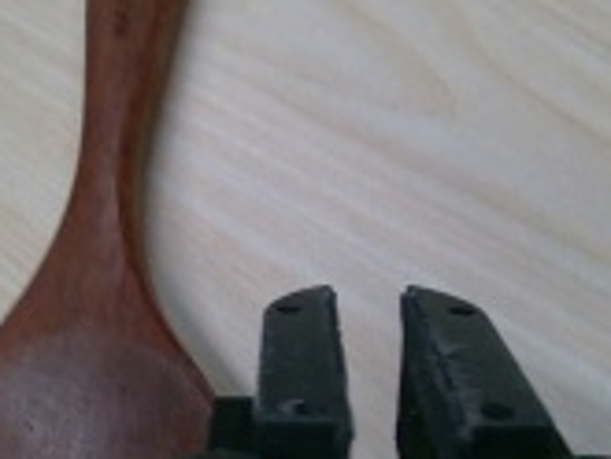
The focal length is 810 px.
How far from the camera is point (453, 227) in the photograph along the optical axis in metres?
0.160

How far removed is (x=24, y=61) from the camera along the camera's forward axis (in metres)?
0.188

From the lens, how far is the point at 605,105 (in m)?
0.170

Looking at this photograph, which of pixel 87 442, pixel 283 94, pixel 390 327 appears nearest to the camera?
pixel 87 442

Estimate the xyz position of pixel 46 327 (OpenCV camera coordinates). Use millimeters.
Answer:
(-47, 18, 143)

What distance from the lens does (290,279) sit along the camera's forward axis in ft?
0.518

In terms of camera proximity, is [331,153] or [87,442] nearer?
[87,442]

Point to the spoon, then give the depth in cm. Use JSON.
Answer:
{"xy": [79, 349], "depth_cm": 14.0}

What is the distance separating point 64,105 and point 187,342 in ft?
0.212

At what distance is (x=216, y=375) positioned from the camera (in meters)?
0.150

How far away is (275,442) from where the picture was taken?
2.88 inches

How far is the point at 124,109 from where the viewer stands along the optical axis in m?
0.166

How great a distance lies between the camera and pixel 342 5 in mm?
188

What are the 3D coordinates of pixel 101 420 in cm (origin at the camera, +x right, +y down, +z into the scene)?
(-3.4, 3.2, 13.0)

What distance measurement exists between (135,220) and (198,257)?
1.5 cm

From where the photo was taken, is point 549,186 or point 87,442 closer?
point 87,442

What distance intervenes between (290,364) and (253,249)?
0.079 m

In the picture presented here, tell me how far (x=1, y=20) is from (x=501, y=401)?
0.537 feet
